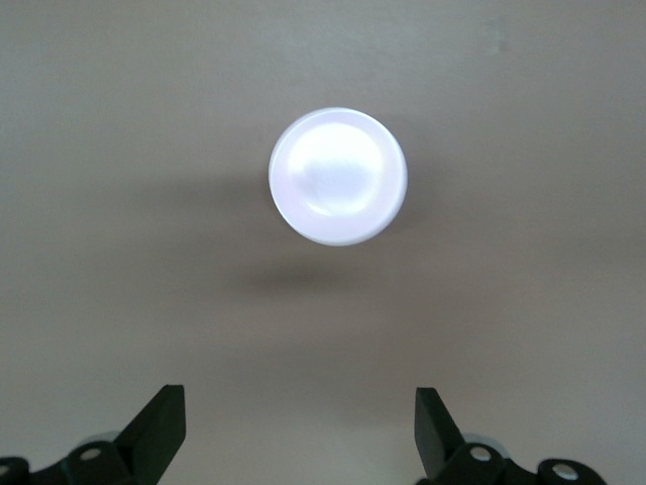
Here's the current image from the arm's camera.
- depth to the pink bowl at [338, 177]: 0.383 m
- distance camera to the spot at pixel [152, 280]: 0.417 m
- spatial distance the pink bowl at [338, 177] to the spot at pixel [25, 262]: 0.339 m
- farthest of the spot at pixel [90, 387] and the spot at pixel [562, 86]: the spot at pixel [90, 387]
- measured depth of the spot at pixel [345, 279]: 0.423 m
